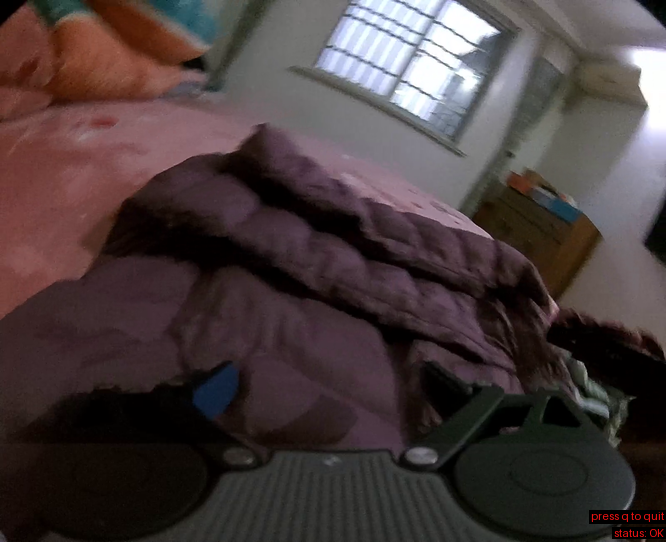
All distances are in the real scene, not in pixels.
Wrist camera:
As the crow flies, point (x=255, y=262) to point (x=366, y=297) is 85 mm.
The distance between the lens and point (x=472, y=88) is 2126 mm.
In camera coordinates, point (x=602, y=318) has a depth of 1354 mm.
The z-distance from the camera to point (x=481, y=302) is 316 mm.
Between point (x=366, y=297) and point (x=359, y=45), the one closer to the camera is point (x=366, y=297).
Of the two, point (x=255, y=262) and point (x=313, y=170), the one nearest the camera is point (x=255, y=262).
